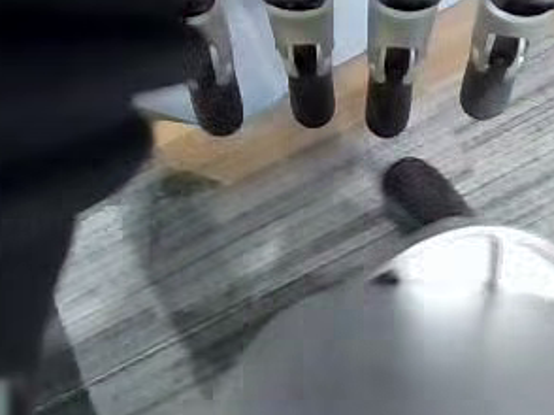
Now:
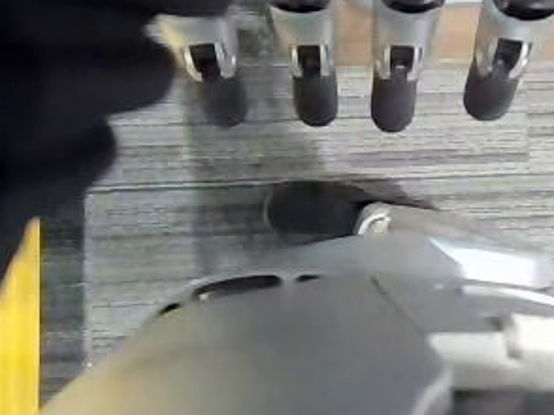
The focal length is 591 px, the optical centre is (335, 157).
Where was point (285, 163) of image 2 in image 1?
[251, 278]
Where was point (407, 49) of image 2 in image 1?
on the gripper
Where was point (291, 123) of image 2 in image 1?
[241, 239]
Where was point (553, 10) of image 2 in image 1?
on the gripper
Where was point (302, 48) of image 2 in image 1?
on the gripper
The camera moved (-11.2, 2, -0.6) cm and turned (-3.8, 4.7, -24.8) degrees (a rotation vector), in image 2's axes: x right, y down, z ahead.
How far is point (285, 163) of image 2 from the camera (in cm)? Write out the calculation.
Match in image 1: (251, 278)
Lens distortion: small
Without the rotation = (251, 278) rotated by (3.8, -4.7, 24.8) degrees = (168, 184)
Disparity in x = 168 - 285 = -117 px
Pixels from centre = 168 - 335 = -167 px
Depth = (focal length * move right - pixels from centre * move ahead) / disparity = (591 * (-11.2) - (-167) * (-0.6)) / (-117) = (-6619.2 - 100.2) / (-117) = -6719.4 / (-117) = 57.4 cm
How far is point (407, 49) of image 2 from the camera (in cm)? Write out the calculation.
Match in image 1: it moves with the camera, so can't triangulate
Depth ~ 15.2 cm
